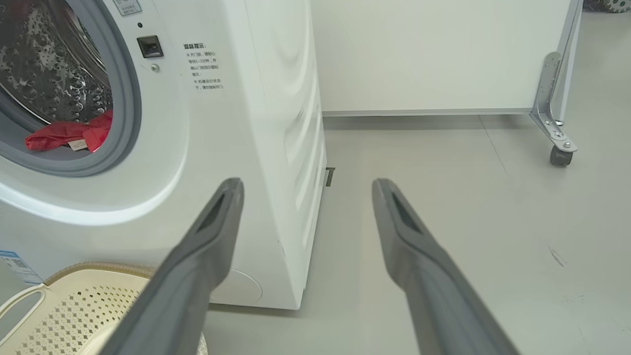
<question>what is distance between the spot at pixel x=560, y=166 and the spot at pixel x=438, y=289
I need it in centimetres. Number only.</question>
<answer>91.3</answer>
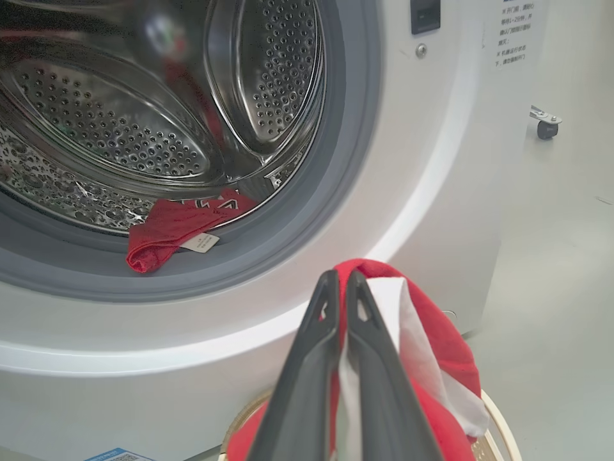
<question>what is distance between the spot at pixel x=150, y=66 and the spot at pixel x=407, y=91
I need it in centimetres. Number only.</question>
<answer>39.2</answer>
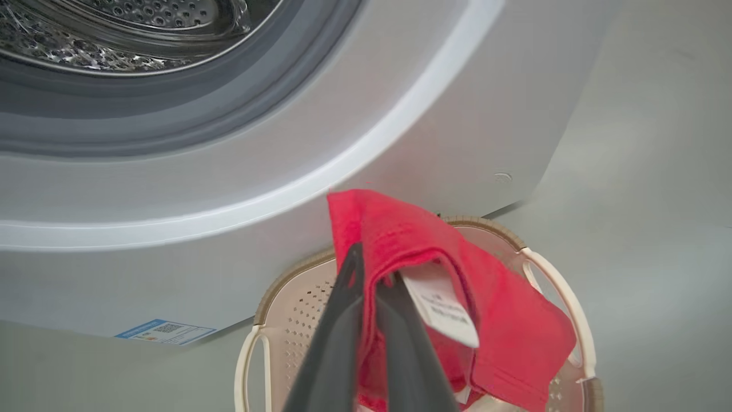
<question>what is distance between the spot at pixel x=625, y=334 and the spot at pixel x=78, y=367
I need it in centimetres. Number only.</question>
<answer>66.1</answer>
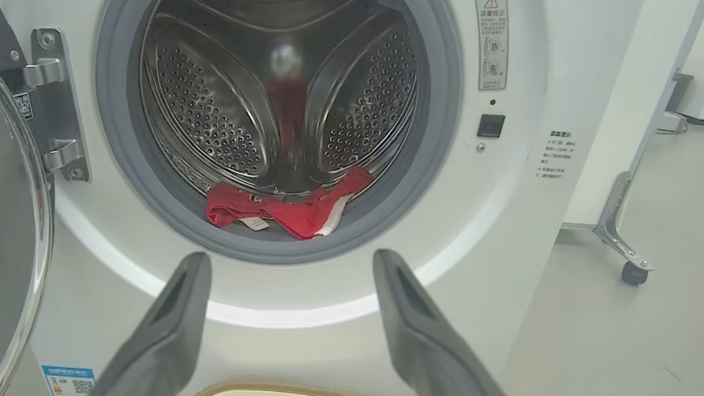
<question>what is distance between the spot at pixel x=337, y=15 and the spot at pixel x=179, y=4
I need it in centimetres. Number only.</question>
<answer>13.9</answer>
